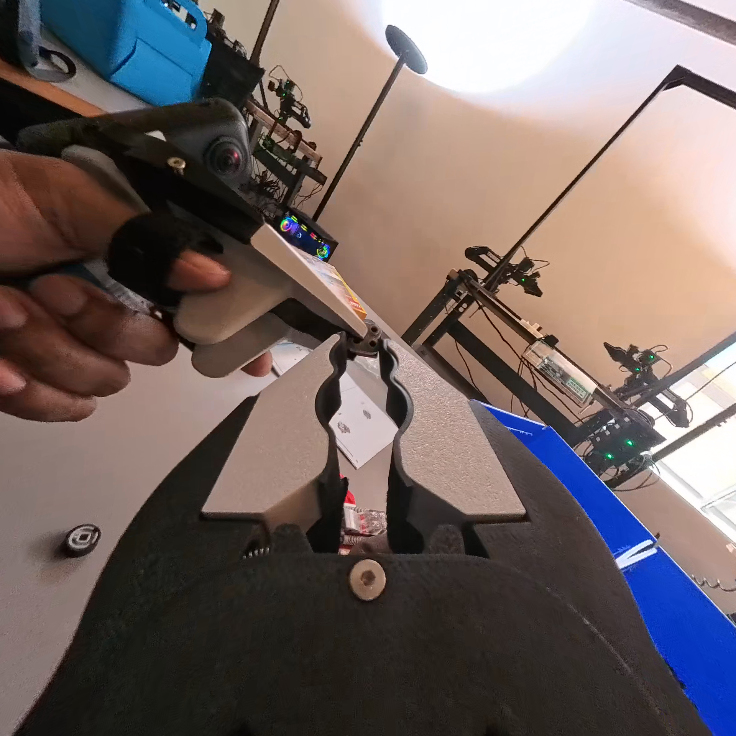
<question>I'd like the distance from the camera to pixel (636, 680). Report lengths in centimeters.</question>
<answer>4.4 cm</answer>
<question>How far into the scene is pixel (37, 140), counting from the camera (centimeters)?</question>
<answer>14.1 cm</answer>
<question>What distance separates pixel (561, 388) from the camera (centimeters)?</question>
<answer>131.5 cm</answer>
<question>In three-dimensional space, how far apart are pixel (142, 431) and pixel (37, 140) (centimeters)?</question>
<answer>17.5 cm</answer>
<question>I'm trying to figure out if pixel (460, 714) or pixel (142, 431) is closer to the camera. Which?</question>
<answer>pixel (460, 714)</answer>
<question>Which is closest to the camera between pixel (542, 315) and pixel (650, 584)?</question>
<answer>pixel (650, 584)</answer>
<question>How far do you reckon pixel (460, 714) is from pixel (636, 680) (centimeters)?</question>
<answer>2.7 cm</answer>
